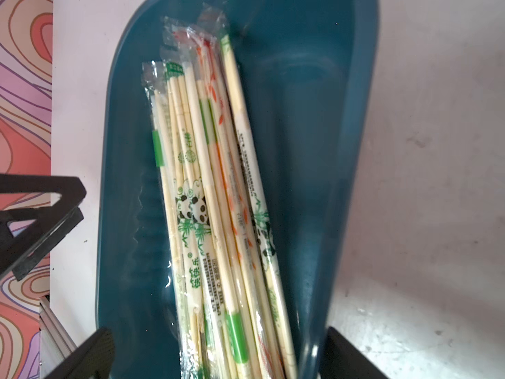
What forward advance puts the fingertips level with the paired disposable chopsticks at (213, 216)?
0.067 meters

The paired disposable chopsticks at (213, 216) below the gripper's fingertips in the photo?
no

